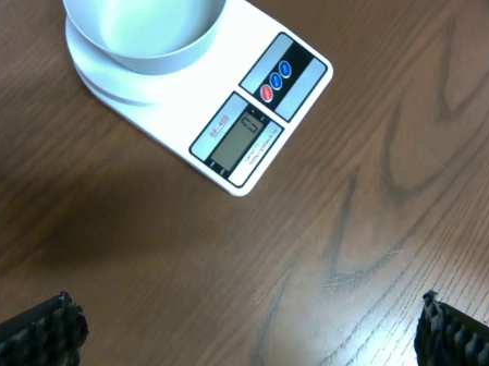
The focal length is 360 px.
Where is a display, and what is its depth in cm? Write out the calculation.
Location: (248, 125)
Opposite edges: (220, 164), (255, 117)
Size in pixels = √((255 - 220)² + (164 - 117)²) = 59 px
True size ≈ 5.1 cm
Distance from the camera = focal length × true size / size in pixels = 360 × 5.1 / 59 = 31.1 cm
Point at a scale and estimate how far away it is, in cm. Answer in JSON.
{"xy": [222, 109], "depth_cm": 30.3}
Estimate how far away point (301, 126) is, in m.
0.33
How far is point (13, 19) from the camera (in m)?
0.33
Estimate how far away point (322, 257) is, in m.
0.31
